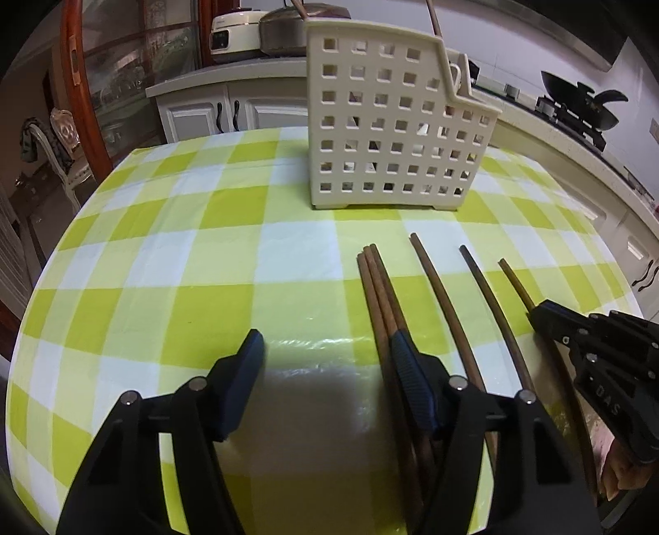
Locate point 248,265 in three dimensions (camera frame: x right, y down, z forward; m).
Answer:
(-0.055, -0.004, 0.169)

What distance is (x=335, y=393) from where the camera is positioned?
119 mm

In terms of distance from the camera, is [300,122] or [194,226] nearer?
[194,226]

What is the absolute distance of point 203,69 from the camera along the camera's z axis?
1.998 feet

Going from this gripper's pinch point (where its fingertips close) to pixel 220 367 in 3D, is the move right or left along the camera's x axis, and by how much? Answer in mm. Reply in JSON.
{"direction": "left", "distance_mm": 41}

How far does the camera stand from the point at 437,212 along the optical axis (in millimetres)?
214

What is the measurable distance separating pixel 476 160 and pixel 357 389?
194 millimetres

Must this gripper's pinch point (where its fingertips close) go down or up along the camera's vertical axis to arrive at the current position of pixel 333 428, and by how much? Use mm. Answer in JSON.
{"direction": "down", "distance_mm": 42}

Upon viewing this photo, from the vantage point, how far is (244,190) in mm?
227

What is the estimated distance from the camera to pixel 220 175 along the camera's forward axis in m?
0.246

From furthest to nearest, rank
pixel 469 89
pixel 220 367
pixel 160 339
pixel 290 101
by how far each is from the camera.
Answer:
pixel 290 101, pixel 469 89, pixel 160 339, pixel 220 367

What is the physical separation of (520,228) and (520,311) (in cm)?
11.7

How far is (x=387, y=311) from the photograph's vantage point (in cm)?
14.6

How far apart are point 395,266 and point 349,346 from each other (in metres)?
0.068

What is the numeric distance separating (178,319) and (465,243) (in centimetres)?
22.4

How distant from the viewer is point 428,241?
19.0cm

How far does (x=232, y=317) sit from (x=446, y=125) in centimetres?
19.5

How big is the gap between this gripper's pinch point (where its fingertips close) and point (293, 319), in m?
0.025

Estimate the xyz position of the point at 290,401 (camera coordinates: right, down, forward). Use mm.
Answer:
(-19, 65, 115)

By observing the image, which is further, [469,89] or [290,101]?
[290,101]

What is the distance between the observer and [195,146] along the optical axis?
30.6 cm

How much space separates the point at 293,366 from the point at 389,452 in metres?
0.068

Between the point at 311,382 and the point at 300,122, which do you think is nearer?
the point at 311,382

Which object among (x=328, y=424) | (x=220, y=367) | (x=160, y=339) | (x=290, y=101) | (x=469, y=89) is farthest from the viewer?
(x=290, y=101)

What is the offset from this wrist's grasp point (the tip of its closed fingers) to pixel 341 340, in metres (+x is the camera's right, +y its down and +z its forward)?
(0.008, 0.004, 0.007)

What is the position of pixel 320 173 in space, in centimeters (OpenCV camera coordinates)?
(-0.6, -7.2, 17.9)

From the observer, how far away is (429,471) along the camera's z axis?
90 millimetres
